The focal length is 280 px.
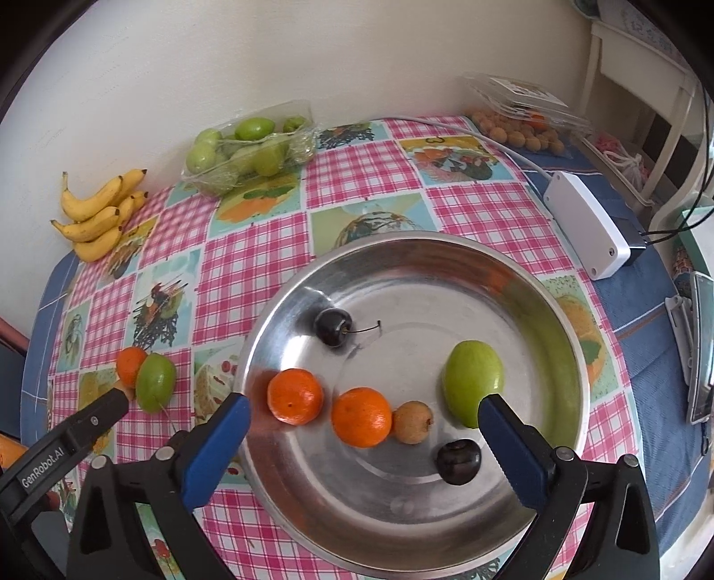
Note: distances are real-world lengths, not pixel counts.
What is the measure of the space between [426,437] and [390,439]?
24 millimetres

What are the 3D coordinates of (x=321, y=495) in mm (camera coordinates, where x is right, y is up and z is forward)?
(-26, -119, 151)

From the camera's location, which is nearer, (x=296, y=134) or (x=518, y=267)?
(x=518, y=267)

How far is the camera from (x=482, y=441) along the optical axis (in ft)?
0.516

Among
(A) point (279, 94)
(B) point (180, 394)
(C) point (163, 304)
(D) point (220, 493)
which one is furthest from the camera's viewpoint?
(A) point (279, 94)

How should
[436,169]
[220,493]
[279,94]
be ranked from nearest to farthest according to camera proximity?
[220,493] → [436,169] → [279,94]

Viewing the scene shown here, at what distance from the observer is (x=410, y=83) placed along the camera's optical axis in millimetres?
297

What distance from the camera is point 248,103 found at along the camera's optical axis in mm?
293

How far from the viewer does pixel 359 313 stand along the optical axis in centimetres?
20.7

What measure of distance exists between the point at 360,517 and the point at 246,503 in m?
0.085

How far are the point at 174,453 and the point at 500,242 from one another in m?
0.269

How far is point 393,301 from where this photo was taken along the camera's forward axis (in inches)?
8.17

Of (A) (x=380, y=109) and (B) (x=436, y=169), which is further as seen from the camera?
(A) (x=380, y=109)

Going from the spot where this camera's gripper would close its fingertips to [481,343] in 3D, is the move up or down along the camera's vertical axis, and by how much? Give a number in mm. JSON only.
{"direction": "up", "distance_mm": 19}

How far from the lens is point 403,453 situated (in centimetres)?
16.1

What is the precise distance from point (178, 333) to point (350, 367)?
0.174 meters

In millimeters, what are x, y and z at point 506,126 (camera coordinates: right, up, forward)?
(212, 275, 290)

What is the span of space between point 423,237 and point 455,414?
0.126 meters

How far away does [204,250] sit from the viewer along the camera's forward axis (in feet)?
0.863

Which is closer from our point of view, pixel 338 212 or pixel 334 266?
pixel 334 266

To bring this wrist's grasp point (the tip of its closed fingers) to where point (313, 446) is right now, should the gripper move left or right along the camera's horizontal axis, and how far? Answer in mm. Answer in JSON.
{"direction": "left", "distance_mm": 34}

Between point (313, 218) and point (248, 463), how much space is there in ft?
0.723

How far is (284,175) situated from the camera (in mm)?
306

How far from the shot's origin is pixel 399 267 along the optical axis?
20.7 centimetres

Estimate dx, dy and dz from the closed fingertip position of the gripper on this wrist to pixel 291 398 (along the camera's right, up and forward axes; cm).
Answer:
(-4.4, -1.4, 2.8)

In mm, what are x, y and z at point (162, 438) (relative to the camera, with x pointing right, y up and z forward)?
(-178, -111, 179)

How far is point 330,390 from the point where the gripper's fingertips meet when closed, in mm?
64
